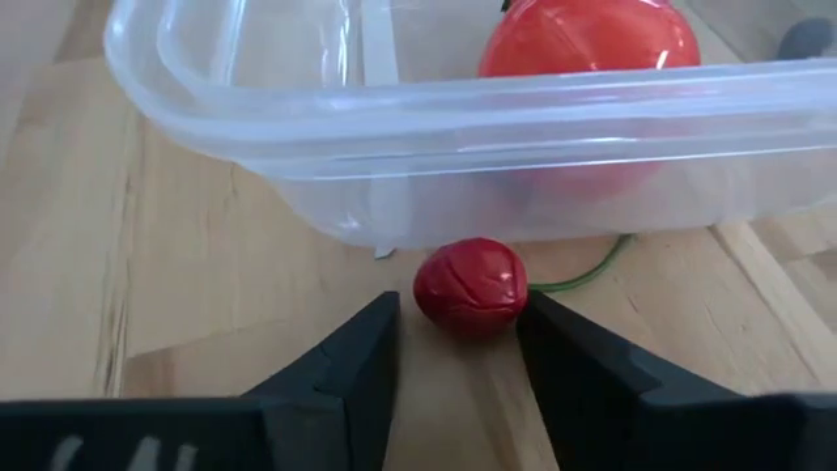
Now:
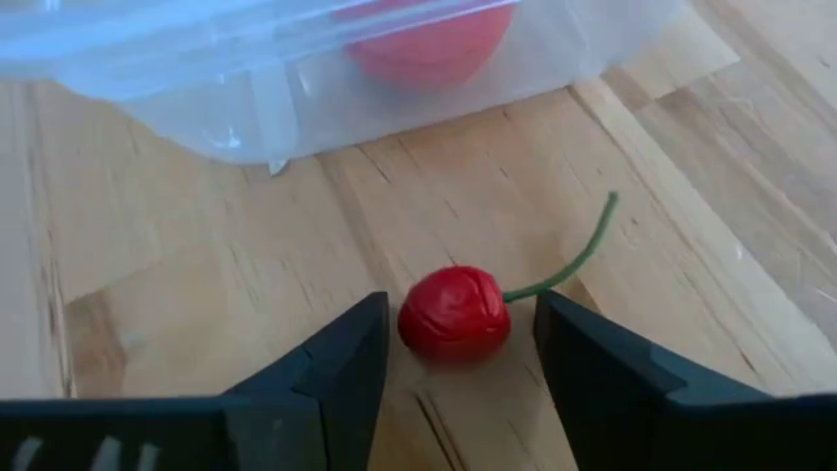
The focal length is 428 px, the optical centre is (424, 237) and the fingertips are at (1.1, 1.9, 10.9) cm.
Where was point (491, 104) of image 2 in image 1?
[622, 230]
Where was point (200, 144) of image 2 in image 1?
[324, 221]
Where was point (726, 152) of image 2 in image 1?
out of view
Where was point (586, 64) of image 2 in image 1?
[735, 209]
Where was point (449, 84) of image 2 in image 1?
[578, 203]
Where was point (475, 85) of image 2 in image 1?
[607, 211]
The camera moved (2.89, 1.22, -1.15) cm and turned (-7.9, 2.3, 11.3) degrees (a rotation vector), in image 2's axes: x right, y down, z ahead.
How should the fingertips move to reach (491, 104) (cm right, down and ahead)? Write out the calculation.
In image 1: (622, 230)
Lens distortion: small
Without the rotation = (622, 230) rotated by (7.9, -2.3, -11.3) degrees = (594, 134)
Shift in x = 594 − 491 = 103 px
Pixels from centre = 594 − 424 = 170 px
Depth = (focal length × move right − pixels from centre × move ahead) / shift = (428 × 2.89 − 170 × (-1.15)) / 103 = (1236.92 − (-195.5)) / 103 = 1432.42 / 103 = 13.9 cm
Right of the camera = (x − centre x) × depth / focal length = (491 − 424) × 13.9 / 428 = 2.2 cm
Down from the camera = (y − centre y) × depth / focal length = (104 − 237) × 13.9 / 428 = -4.3 cm
From the fingertips = (right, down, depth) − fingertips = (2.2, -4.3, 13.9) − (1.1, 1.9, 10.9) = (1.1, -6.2, 3.0) cm
If I closed now, would that point be between the fingertips? no
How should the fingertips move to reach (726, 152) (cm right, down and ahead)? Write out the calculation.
In image 1: out of view, so can't triangulate
Depth ≈ 12.4 cm
Right of the camera ≈ 8.9 cm
Down from the camera ≈ -2.5 cm
From the fingertips = (right, down, depth) − fingertips = (8.9, -2.5, 12.4) − (1.1, 1.9, 10.9) = (7.8, -4.4, 1.5) cm
If I closed now, would that point be between the fingertips? no
